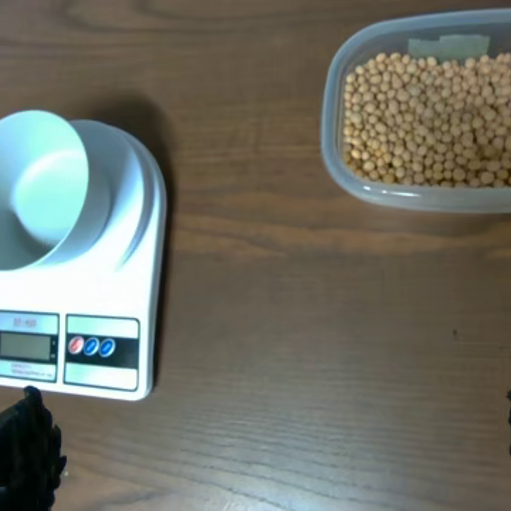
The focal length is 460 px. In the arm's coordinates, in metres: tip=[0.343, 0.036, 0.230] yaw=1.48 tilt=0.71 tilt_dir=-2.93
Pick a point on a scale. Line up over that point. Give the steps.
Scale: at (74, 307)
Spot straight below the gripper: (352, 384)
Error right in the image ≈ -0.215 m
Error up in the image ≈ 0.056 m
Image right, in the arm's axes = (cos(yaw), sin(yaw)) = (cos(1.48), sin(1.48)) = (0.091, 0.996)
Image up, in the arm's axes = (-sin(yaw), cos(yaw)) = (-0.996, 0.091)
Move = error right × image right + error up × image up = -0.215 × (0.091, 0.996) + 0.056 × (-0.996, 0.091) = (-0.075, -0.209) m
Target = tip + move = (0.343, 0.036) + (-0.075, -0.209) = (0.268, -0.173) m
Distance to move = √((-0.075)² + (-0.209)²) = 0.222 m
Lined up to begin with (within 0.02 m)? 0.222 ≥ 0.02, so no
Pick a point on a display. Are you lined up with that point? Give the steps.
Display: at (20, 345)
Spot straight below the gripper: (352, 384)
Error right in the image ≈ -0.267 m
Error up in the image ≈ 0.026 m
Image right, in the arm's axes = (cos(yaw), sin(yaw)) = (cos(1.48), sin(1.48)) = (0.091, 0.996)
Image up, in the arm's axes = (-sin(yaw), cos(yaw)) = (-0.996, 0.091)
Move = error right × image right + error up × image up = -0.267 × (0.091, 0.996) + 0.026 × (-0.996, 0.091) = (-0.050, -0.264) m
Target = tip + move = (0.343, 0.036) + (-0.050, -0.264) = (0.293, -0.228) m
Distance to move = √((-0.050)² + (-0.264)²) = 0.269 m
Lined up (within 0.02 m)? 0.269 ≥ 0.02, so no
